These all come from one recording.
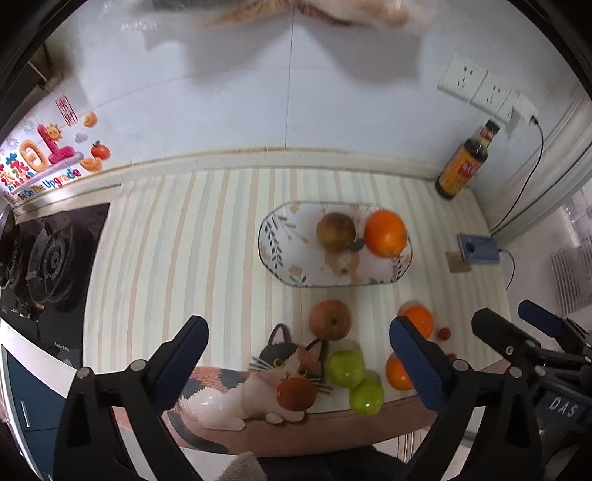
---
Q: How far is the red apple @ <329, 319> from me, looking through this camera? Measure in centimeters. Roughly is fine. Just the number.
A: 30
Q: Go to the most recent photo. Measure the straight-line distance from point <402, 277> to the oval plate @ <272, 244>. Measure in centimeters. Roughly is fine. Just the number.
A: 25
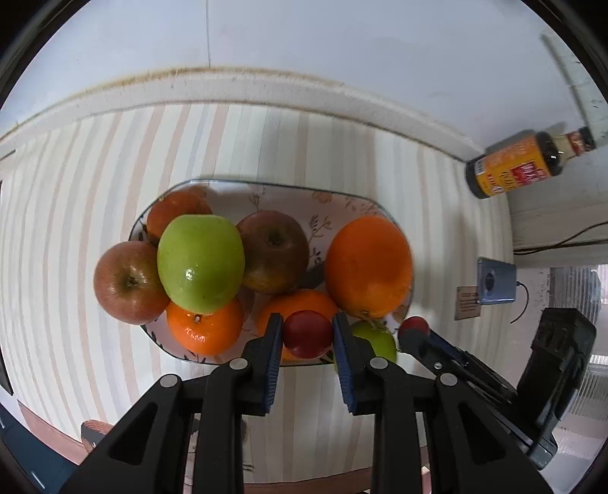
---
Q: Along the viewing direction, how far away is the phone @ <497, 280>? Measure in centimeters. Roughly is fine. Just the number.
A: 30
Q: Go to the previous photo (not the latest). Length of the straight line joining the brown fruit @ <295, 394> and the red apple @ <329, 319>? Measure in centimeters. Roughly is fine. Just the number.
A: 12
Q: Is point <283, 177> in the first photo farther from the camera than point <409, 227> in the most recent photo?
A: Yes
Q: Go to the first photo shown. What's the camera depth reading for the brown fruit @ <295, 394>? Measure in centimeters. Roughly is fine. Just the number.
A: 26
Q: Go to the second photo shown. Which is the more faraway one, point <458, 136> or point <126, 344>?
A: point <458, 136>
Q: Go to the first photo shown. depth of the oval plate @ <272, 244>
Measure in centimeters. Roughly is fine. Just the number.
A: 39
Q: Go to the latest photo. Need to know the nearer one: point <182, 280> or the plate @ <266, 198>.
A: point <182, 280>
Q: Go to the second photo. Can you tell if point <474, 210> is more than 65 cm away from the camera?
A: No
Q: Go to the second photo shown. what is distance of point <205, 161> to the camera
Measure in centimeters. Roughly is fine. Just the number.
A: 21
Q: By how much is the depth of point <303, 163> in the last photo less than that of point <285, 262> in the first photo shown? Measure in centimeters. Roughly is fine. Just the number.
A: 15
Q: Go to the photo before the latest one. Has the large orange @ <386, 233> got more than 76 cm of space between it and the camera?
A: No
